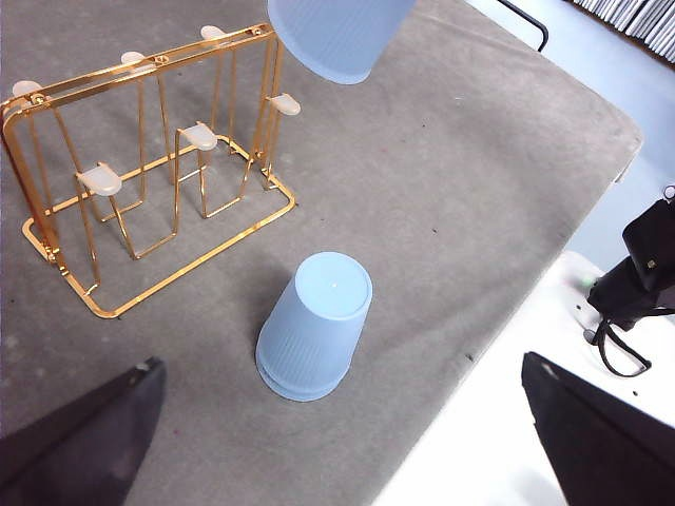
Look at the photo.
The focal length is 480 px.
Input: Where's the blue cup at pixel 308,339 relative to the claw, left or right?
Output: Left for the blue cup at pixel 308,339.
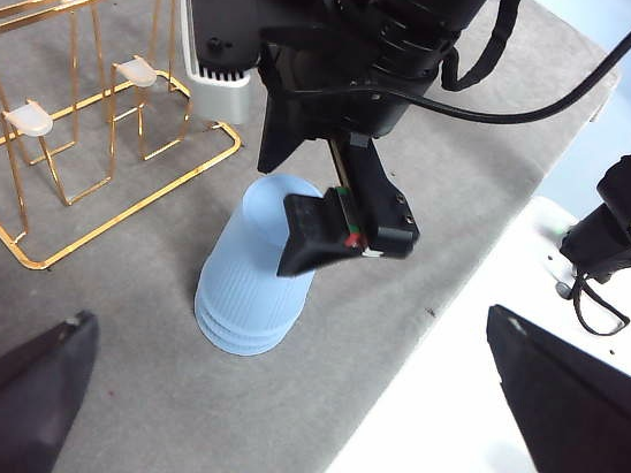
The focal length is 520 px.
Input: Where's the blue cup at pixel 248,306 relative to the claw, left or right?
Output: Left for the blue cup at pixel 248,306.
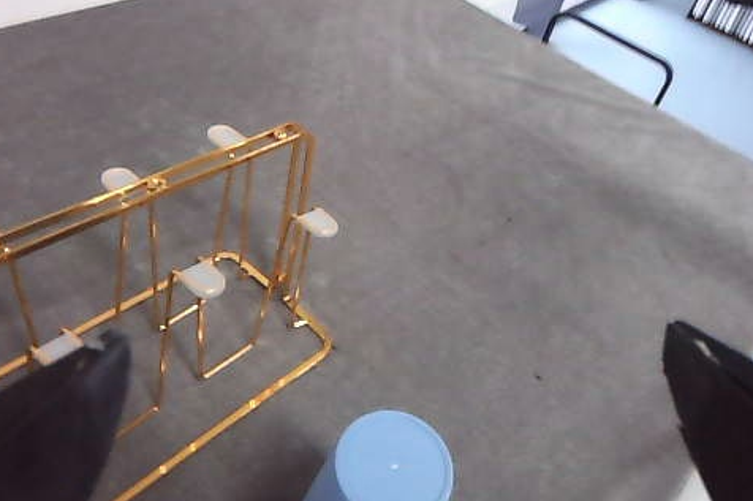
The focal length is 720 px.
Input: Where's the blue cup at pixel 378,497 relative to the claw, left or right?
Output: Left for the blue cup at pixel 378,497.
